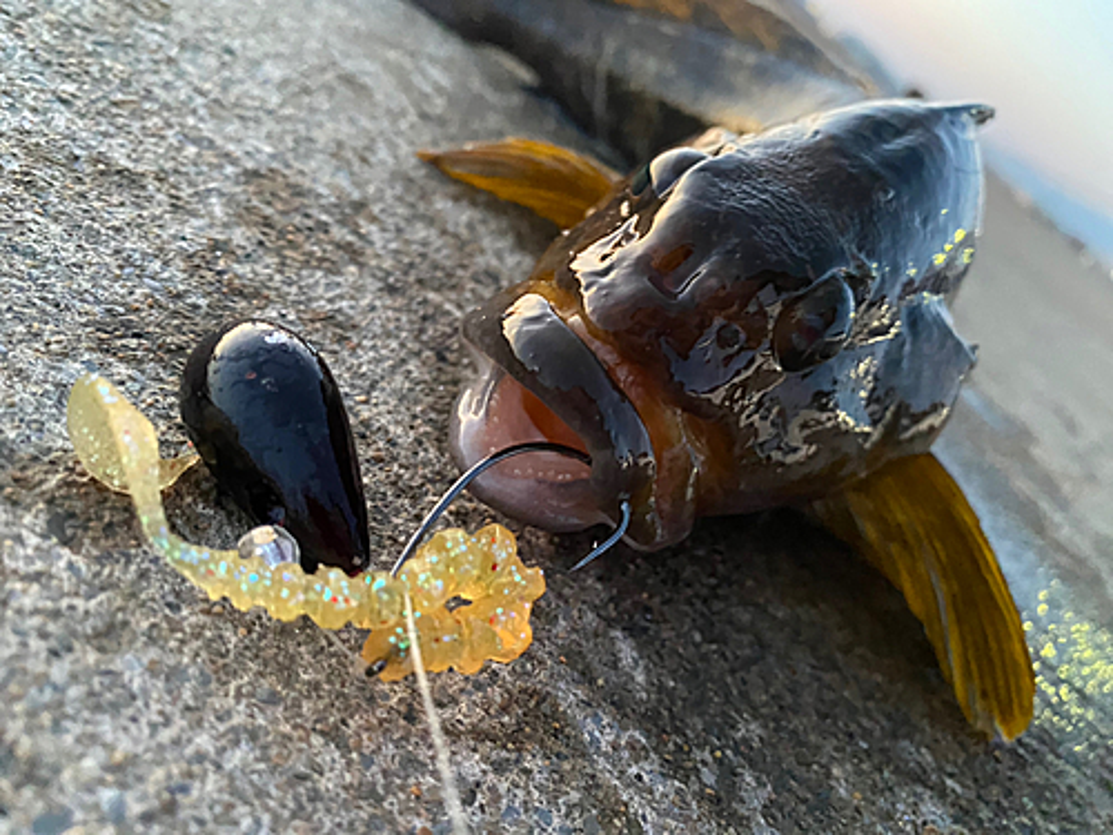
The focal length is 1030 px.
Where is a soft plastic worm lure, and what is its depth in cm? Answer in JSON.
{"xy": [326, 588], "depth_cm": 11.2}
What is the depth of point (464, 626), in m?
0.121
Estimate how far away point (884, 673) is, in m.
0.168
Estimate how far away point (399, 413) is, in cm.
16.0
